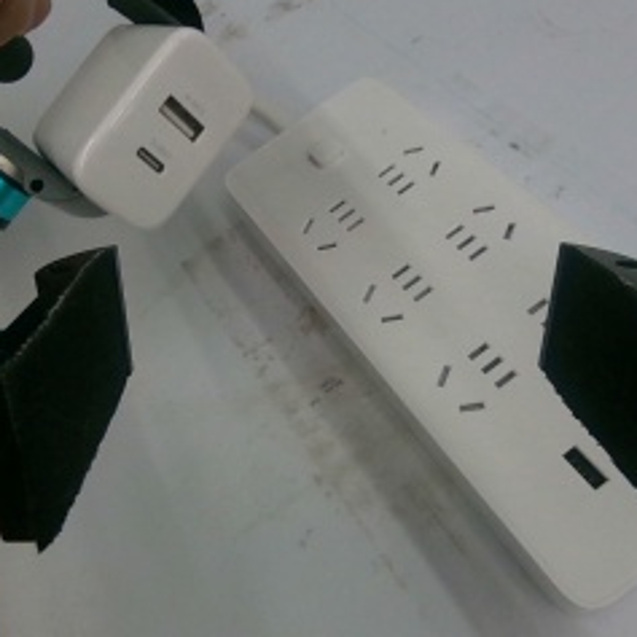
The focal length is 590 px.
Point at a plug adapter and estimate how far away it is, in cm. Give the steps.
Position in the image: (146, 114)
Opposite edges: (83, 194), (205, 37)
Size in the image = √((205 - 83)² + (194 - 37)²) = 199 px
Physical size ≈ 4.8 cm
Depth = focal length × physical size / size in the image = 590 × 4.8 / 199 = 14.2 cm
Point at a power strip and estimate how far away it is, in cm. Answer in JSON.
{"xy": [415, 240], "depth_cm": 22.0}
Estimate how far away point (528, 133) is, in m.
0.264
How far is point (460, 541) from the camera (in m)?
0.194
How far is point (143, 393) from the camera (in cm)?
25.7
